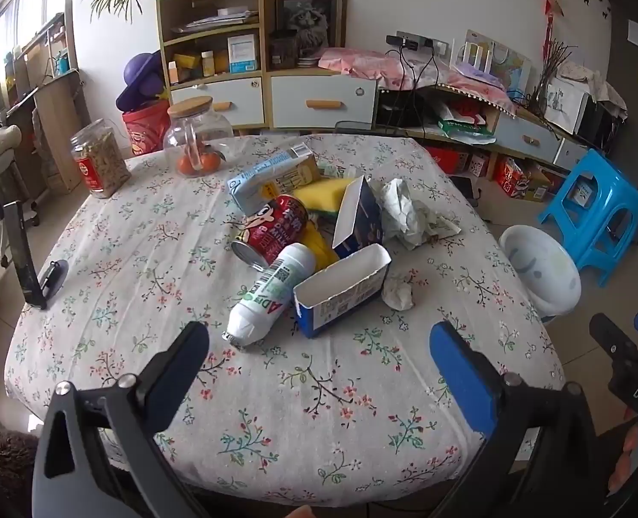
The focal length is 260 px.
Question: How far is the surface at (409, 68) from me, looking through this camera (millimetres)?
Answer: 726 mm.

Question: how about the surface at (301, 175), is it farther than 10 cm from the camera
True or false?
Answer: True.

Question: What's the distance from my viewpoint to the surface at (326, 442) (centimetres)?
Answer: Roughly 16.9 cm from the viewpoint.

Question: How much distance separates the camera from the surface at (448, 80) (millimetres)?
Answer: About 747 mm.

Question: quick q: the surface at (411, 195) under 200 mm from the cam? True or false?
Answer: False.

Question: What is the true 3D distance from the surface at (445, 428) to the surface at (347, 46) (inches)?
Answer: The distance is about 49.2 in.

